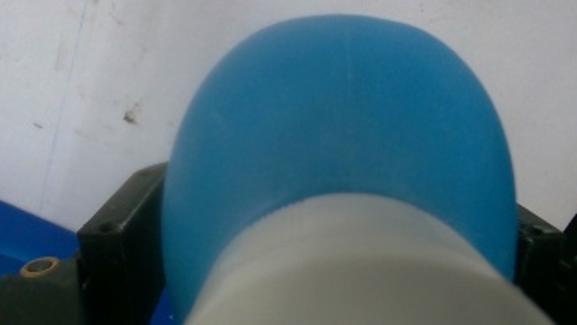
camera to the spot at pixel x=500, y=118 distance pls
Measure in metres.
0.207
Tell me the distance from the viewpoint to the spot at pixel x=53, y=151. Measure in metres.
0.215
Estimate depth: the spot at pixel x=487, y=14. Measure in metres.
0.195
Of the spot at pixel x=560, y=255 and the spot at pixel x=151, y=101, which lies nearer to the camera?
spot at pixel x=560, y=255
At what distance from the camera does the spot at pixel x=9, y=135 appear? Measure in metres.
0.214
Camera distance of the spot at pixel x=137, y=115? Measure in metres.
0.209
